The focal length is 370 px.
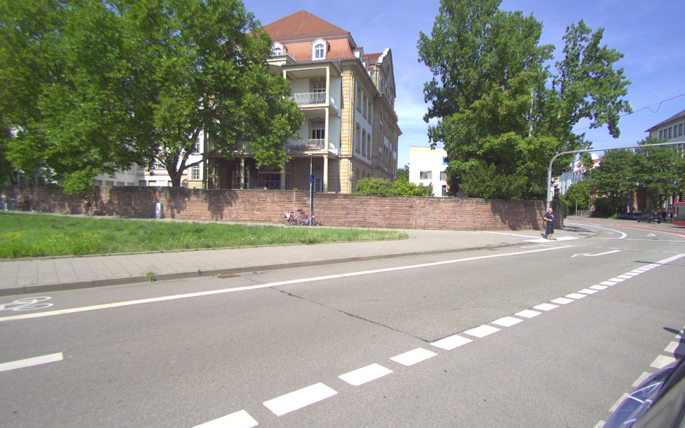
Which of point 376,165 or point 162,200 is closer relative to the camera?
point 162,200

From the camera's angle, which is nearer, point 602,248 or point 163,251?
point 163,251

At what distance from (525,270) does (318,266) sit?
18.0ft

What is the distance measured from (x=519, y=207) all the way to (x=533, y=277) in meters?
22.2

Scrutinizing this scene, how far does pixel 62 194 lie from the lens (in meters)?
31.8

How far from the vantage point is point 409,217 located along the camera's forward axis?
83.9 ft

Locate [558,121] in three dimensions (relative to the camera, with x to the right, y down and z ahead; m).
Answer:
(16.97, -6.98, 29.22)

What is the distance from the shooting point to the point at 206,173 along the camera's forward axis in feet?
127

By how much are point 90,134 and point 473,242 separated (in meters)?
24.7

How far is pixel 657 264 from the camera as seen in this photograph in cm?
1117

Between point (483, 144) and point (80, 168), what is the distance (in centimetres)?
3315

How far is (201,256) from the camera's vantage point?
10.1m

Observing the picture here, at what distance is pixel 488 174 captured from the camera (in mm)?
27432

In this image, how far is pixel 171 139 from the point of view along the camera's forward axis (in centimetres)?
2334

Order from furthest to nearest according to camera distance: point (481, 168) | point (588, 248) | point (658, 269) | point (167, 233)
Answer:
point (481, 168) → point (588, 248) → point (167, 233) → point (658, 269)

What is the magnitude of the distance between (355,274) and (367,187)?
16991 millimetres

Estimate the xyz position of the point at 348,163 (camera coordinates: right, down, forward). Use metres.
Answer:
(0.59, -4.88, 37.35)

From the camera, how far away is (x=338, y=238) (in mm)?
15275

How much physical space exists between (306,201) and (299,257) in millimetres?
14773

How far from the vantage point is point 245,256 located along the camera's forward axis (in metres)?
10.5

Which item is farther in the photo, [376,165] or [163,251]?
[376,165]

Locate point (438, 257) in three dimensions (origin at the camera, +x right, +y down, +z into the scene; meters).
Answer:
(3.20, 1.41, 12.36)

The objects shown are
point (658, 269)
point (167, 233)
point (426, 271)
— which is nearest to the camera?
point (426, 271)
